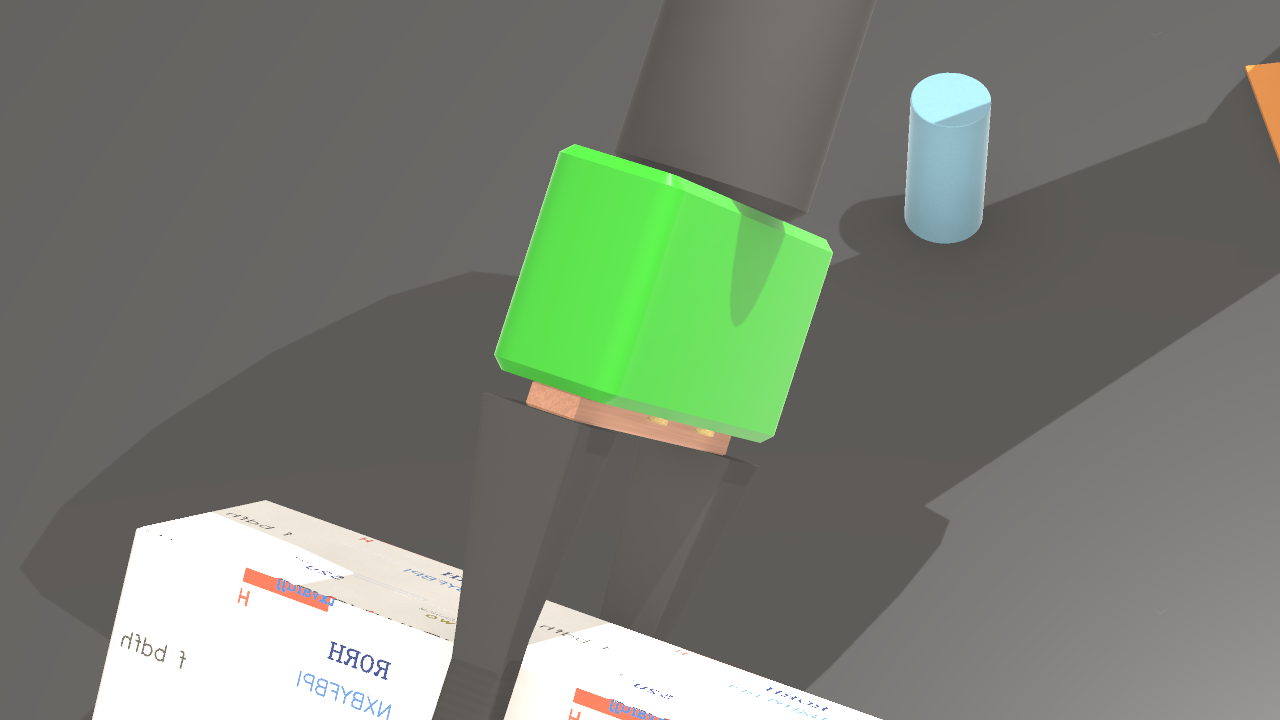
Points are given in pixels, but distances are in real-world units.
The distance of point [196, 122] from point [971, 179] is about 27 cm.
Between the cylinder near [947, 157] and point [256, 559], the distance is 38 cm.
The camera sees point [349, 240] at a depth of 128 cm.
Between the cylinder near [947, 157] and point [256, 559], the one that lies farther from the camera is the cylinder near [947, 157].
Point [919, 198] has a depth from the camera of 127 cm.
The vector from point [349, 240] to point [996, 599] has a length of 26 cm.
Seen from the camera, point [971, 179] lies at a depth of 126 cm.
